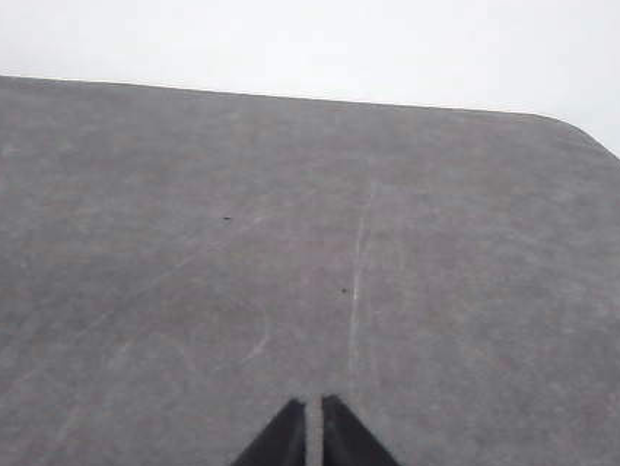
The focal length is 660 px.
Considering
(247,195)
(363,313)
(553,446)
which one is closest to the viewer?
(553,446)

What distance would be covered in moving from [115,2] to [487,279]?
0.460 meters

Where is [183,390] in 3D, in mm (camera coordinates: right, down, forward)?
(-59, 73, 302)

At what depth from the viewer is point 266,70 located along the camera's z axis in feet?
2.272

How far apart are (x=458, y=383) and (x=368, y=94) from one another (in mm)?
442

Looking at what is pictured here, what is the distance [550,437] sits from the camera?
0.299 meters

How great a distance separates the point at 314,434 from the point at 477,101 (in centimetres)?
64.2

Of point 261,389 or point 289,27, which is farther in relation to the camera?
point 289,27

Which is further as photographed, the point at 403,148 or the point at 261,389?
the point at 403,148

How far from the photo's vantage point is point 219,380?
31.1 cm

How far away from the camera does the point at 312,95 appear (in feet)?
2.323

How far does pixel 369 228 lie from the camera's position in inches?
18.29

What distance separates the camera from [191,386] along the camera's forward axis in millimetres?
306

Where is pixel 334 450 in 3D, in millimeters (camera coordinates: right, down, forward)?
(4, 34, 101)

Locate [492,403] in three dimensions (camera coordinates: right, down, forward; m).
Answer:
(0.088, 0.082, 0.316)

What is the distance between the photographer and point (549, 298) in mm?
405

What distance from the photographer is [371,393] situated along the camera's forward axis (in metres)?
0.314

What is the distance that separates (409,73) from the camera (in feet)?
2.293

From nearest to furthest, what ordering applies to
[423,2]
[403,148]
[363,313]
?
[363,313] < [403,148] < [423,2]

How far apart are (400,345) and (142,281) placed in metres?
0.151

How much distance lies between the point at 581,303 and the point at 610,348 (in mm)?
45

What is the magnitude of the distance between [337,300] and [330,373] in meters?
0.066
